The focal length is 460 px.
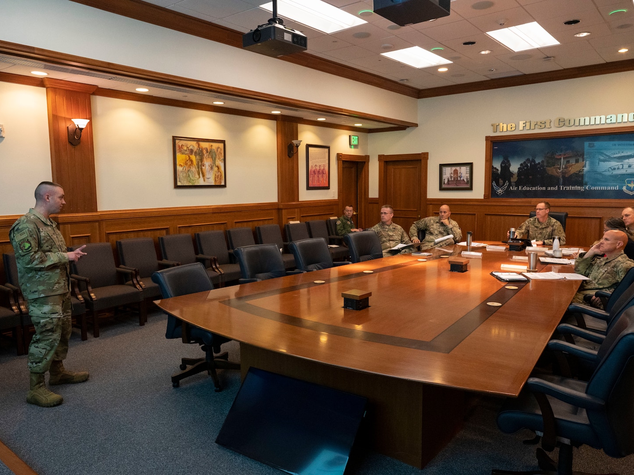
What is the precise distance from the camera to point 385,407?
8.92ft

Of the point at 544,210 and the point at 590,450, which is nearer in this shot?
the point at 590,450

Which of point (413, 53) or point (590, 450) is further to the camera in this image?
point (413, 53)

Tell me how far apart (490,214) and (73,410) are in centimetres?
781

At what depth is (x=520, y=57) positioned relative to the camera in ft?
23.5

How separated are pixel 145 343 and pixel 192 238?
7.25 feet

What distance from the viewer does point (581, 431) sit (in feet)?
6.87

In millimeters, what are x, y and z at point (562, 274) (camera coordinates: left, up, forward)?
(-2274, -340, 4302)

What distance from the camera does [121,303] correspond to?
5238mm

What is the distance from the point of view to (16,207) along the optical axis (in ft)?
17.2

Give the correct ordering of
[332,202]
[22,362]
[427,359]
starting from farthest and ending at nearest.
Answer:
1. [332,202]
2. [22,362]
3. [427,359]

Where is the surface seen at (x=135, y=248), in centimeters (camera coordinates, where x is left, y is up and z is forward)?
(235, -15, 598)

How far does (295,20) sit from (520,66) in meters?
4.32

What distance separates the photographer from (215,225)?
287 inches

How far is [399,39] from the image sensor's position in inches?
244

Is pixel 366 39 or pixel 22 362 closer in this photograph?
pixel 22 362

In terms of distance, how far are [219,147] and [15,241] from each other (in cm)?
432

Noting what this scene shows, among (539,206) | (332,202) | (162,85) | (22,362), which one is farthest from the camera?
(332,202)

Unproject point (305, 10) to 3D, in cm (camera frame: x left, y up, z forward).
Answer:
(13, 263, 536)

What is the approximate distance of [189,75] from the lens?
5.50m

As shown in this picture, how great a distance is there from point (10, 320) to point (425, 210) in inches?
304

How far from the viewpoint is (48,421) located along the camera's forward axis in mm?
3219

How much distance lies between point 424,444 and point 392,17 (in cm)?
294
